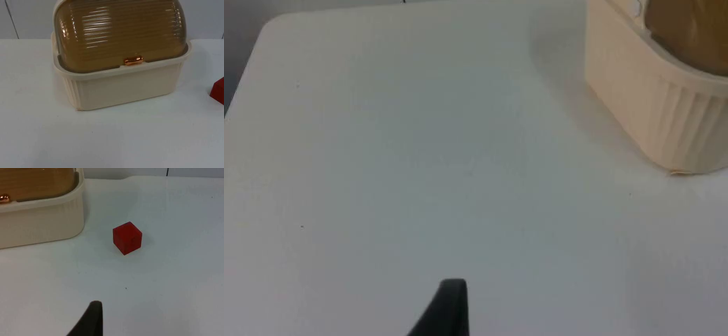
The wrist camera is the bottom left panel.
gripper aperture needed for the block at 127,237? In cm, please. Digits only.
7
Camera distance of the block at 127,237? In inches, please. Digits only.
19
